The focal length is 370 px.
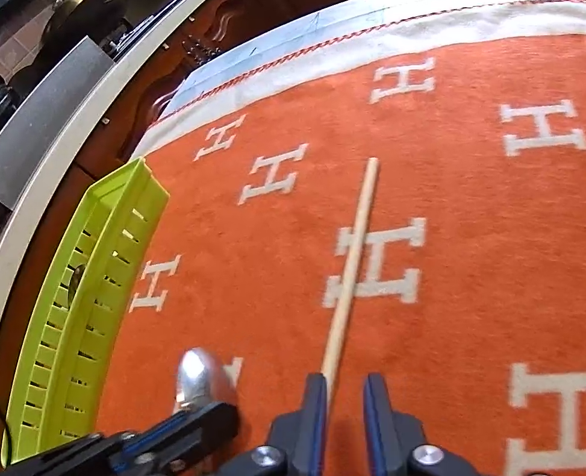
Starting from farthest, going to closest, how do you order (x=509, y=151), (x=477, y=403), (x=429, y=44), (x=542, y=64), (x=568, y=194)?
(x=429, y=44)
(x=542, y=64)
(x=509, y=151)
(x=568, y=194)
(x=477, y=403)

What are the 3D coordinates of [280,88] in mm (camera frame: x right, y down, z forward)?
(-15, -139, 323)

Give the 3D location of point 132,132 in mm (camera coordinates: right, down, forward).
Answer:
(-281, -187, 581)

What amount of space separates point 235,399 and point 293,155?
0.524 feet

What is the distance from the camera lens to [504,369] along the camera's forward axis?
0.111 metres

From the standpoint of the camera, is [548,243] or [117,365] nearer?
[548,243]

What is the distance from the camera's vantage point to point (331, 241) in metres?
0.189

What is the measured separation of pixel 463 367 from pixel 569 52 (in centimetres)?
22.3

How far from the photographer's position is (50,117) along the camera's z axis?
475 mm

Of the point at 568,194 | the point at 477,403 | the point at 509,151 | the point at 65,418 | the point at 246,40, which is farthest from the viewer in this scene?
the point at 246,40

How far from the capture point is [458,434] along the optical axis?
0.353 ft

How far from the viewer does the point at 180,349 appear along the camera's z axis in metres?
0.209

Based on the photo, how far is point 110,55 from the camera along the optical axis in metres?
0.635

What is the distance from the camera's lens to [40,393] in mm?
269

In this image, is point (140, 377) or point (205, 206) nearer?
point (140, 377)

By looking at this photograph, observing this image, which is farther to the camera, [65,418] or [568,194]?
[65,418]

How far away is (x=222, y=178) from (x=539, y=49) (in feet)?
0.835

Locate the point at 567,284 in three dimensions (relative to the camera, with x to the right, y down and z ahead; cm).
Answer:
(10.6, 1.5, 11.3)

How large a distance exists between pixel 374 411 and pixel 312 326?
0.081 m

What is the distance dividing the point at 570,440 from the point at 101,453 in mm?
189

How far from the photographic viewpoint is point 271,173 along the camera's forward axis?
0.826 ft

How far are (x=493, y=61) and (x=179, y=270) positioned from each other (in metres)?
0.260

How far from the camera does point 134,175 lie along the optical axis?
0.936 feet
